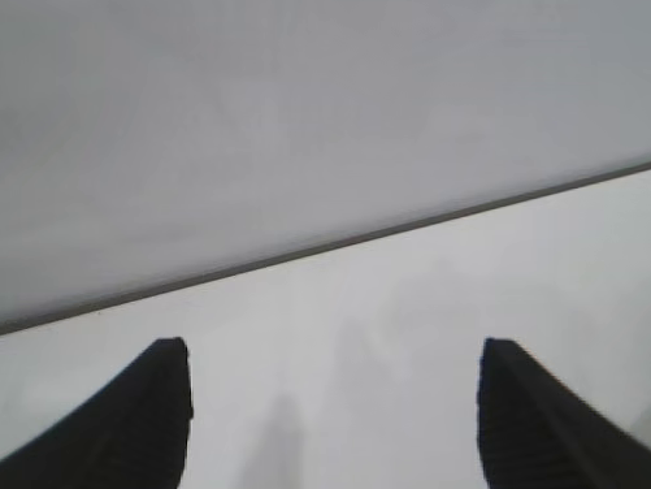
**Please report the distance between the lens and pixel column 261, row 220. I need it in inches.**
Pixel column 261, row 220 sits 12.3 inches from the camera.

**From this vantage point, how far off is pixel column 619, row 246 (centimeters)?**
From the lens, pixel column 619, row 246 is about 34.8 centimeters away.

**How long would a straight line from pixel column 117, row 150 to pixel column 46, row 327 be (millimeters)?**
Pixel column 117, row 150 and pixel column 46, row 327 are 86 millimeters apart.

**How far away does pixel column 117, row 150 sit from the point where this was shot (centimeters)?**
The estimated depth of pixel column 117, row 150 from the camera is 24.0 centimeters.

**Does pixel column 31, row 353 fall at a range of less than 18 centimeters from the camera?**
No.

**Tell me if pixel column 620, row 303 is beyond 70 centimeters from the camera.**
No.

